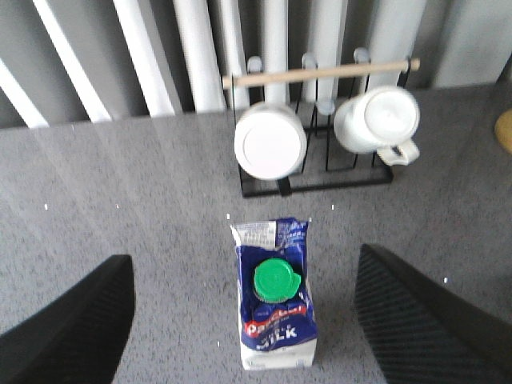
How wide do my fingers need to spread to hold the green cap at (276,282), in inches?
It's about 1.4 inches across.
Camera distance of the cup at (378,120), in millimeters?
The cup at (378,120) sits about 486 millimeters away.
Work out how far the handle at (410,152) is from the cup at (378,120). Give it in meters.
0.059 meters
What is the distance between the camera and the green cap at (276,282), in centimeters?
Depth: 30.3 centimeters.
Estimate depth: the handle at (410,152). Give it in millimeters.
It's roughly 496 millimeters from the lens.
